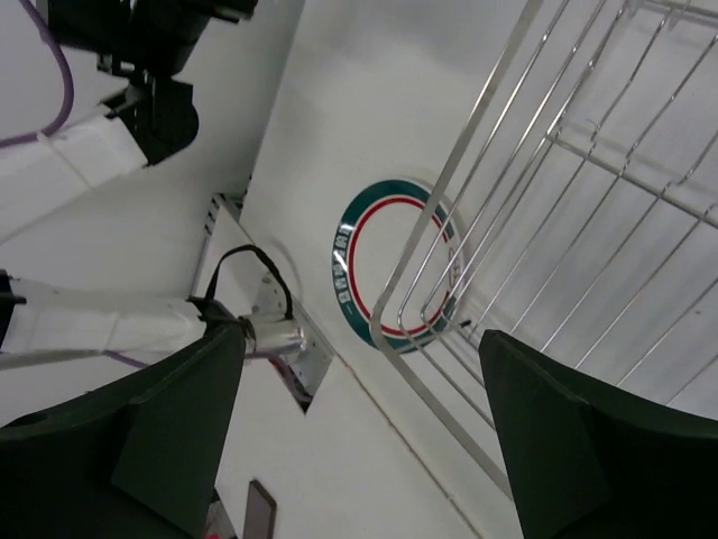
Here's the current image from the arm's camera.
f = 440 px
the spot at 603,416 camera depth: 7.6 cm.
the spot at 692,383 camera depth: 31.6 cm.
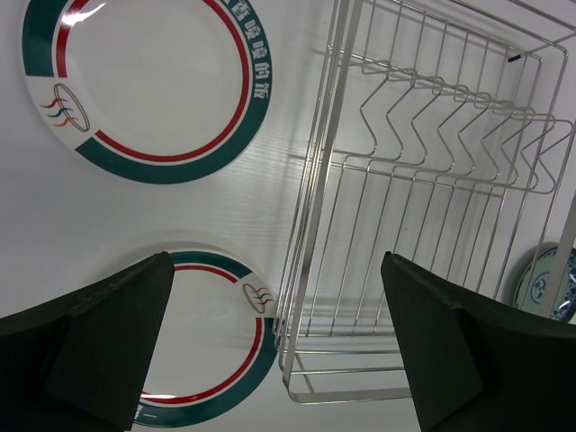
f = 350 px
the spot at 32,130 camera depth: 29.2 cm.
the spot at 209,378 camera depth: 38.7 cm.
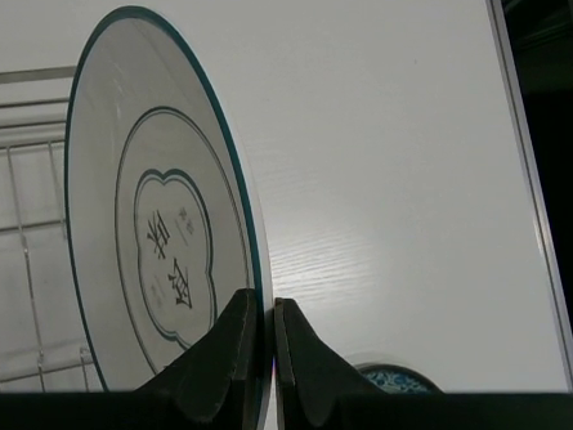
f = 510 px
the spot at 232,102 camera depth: 44.8 cm.
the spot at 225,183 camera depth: 15.7 cm.
